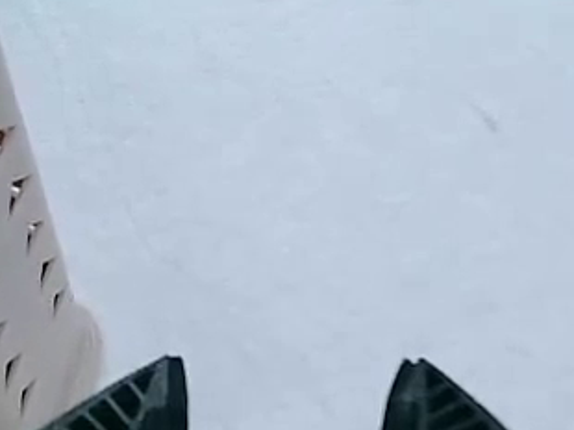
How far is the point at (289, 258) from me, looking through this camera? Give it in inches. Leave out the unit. 10.7
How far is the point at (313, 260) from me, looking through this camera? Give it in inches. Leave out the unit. 10.7
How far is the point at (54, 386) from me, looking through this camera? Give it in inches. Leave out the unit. 8.4
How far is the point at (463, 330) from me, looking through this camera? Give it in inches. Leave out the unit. 10.2
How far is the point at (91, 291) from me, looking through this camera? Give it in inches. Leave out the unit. 10.4
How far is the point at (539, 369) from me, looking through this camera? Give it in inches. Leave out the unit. 10.0
